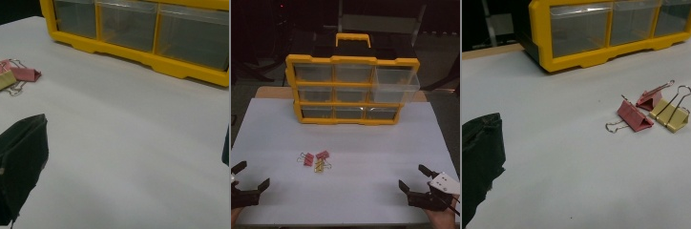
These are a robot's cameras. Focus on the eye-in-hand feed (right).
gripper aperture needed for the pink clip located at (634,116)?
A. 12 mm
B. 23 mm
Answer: B.
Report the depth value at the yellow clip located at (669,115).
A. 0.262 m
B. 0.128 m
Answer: A.
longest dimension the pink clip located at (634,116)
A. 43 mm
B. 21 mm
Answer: A.
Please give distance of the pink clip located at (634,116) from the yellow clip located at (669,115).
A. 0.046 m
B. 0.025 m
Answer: A.
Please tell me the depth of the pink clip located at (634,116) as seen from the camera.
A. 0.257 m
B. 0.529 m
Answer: A.
